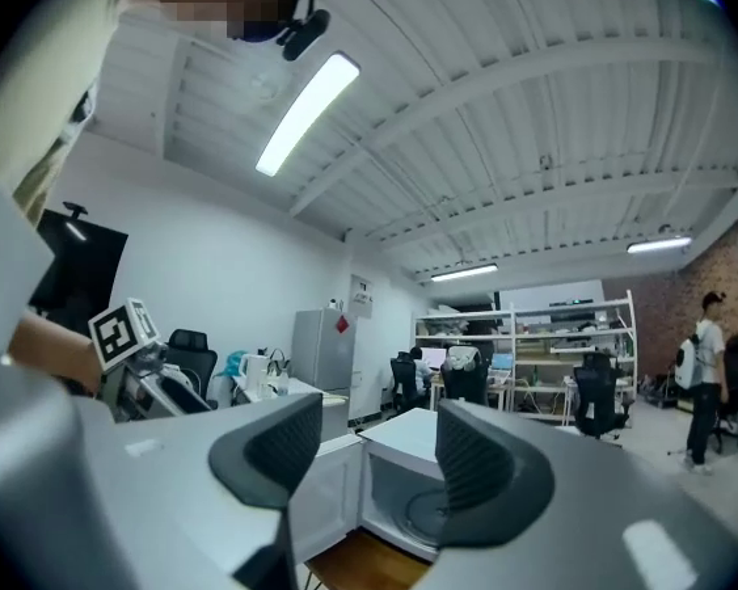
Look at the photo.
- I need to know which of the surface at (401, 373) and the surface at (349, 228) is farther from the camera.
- The surface at (349, 228)
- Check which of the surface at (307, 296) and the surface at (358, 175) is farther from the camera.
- The surface at (307, 296)
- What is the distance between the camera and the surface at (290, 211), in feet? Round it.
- 8 ft
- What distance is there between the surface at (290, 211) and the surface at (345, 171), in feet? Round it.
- 4 ft
